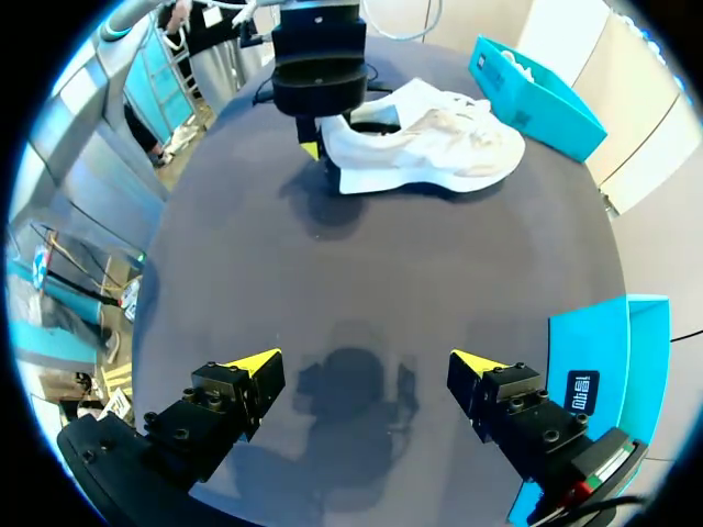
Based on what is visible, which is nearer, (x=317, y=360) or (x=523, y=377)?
(x=523, y=377)

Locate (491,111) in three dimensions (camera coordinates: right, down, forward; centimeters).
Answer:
(30.1, -38.3, 40.0)

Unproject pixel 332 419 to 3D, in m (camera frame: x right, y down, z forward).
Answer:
(-0.038, 0.165, 0.214)

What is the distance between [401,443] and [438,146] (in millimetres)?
345

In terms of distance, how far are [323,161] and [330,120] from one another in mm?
100

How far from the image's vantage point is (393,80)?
406mm

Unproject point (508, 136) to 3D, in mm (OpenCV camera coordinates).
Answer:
(204, -193, 247)

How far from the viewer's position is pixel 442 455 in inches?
7.89

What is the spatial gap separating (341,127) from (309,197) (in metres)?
0.108

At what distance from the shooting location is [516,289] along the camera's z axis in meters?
0.264

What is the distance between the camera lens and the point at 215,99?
2.621 feet

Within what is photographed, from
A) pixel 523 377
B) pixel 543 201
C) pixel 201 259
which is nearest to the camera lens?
pixel 523 377

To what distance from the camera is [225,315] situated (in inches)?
9.60

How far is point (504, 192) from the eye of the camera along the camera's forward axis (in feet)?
1.024

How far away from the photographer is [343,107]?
0.132 metres

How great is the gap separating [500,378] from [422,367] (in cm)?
17.7

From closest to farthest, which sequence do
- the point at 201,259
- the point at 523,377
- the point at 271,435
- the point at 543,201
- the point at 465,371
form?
the point at 523,377 → the point at 465,371 → the point at 271,435 → the point at 201,259 → the point at 543,201

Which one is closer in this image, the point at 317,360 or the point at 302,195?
the point at 317,360

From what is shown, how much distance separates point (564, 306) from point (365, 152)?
362 millimetres

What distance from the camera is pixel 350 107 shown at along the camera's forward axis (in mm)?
134

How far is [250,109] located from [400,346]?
21.07 inches

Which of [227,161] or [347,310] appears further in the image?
[227,161]

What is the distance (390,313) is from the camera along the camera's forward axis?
0.253 m
